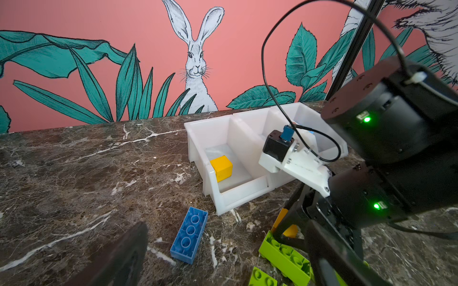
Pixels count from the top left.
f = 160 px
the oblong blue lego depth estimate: 22.6cm.
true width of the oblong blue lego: 3.5cm.
